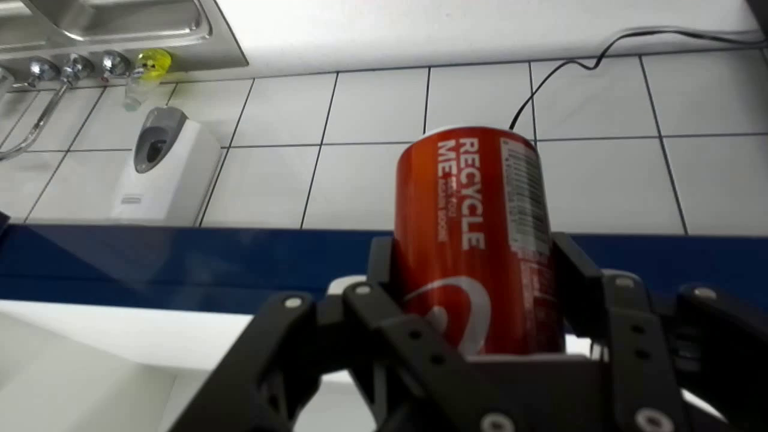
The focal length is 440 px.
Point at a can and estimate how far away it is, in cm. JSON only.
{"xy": [468, 198], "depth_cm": 14.0}
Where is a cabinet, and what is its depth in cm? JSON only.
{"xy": [179, 257], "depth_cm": 36.6}
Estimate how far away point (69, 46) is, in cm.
100.6
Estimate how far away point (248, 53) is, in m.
0.955
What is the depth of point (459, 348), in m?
0.119
